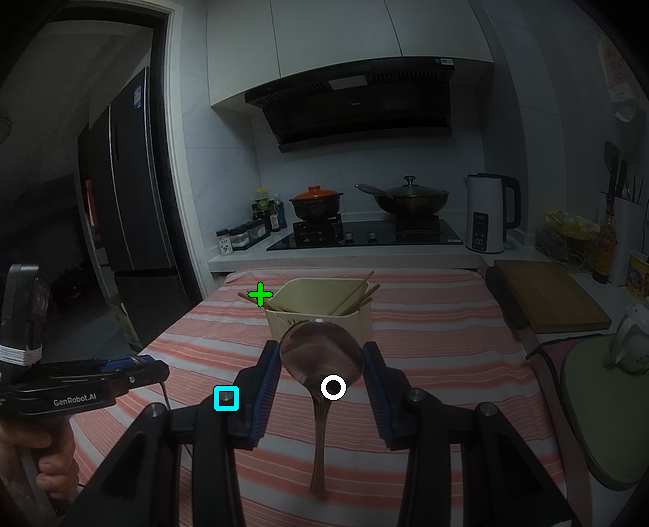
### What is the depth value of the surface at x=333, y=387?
10.1 cm.

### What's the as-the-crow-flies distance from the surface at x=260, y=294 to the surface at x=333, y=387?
66.7 cm.

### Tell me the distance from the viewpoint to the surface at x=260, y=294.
74.2 cm.

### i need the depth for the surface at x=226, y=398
7.8 cm.

